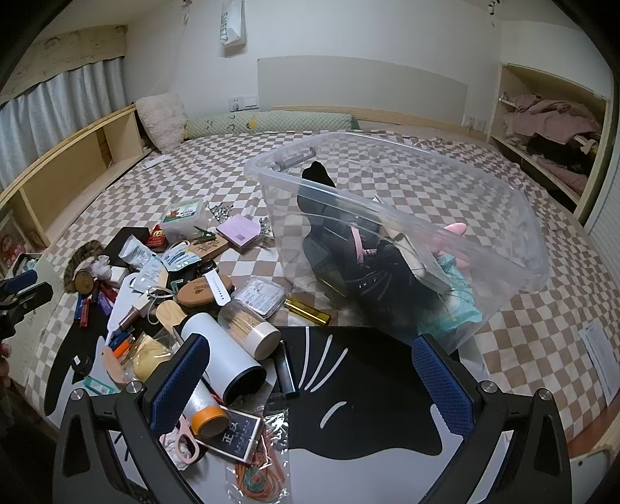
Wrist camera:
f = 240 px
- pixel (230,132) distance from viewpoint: 1022 millimeters
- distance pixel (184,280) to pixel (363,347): 324 millimeters
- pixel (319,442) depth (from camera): 222 millimeters
